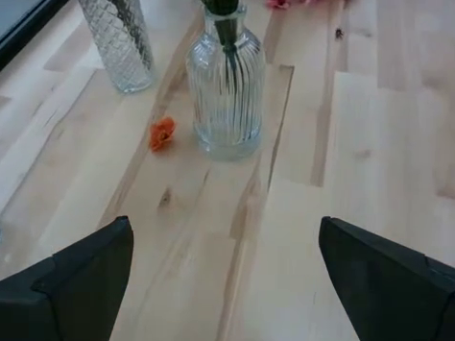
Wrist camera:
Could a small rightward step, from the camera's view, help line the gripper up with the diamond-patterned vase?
no
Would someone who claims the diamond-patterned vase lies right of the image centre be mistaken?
yes
